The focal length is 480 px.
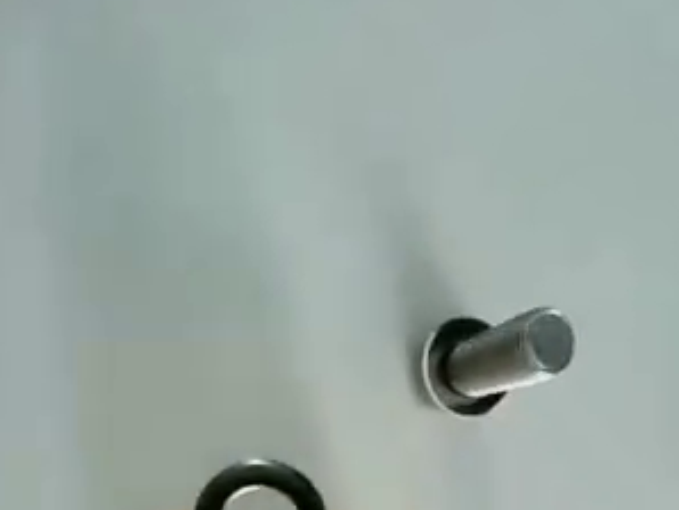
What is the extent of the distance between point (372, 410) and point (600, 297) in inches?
4.73

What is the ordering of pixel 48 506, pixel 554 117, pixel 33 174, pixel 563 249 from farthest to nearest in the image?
pixel 554 117 → pixel 563 249 → pixel 33 174 → pixel 48 506

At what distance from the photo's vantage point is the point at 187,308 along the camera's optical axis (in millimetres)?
169

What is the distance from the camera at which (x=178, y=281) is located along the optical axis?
172 mm

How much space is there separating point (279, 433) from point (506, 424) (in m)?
0.09

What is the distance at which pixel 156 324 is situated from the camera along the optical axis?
0.17 metres

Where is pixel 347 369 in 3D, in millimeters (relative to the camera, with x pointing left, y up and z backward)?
(-3, -41, -170)

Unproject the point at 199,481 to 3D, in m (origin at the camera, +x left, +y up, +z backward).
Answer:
(0.046, -0.078, -0.148)

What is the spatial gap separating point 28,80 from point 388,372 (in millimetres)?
218

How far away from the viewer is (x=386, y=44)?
231 mm

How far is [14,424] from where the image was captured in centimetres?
14.2

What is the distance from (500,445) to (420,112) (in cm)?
14.6

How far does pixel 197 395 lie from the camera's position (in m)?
0.16

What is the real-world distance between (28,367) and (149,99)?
0.13 m

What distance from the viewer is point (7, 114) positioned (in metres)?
0.19

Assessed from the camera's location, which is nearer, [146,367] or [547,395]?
[146,367]

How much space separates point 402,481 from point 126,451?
0.326ft

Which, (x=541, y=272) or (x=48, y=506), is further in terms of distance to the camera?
(x=541, y=272)

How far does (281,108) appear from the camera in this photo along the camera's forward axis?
0.21 meters

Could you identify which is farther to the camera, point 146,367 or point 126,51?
point 126,51

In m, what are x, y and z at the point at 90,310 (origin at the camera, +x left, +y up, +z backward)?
(0.092, -0.020, -0.162)

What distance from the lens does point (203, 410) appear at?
157 mm

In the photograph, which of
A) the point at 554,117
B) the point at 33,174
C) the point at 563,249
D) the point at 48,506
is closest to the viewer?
the point at 48,506
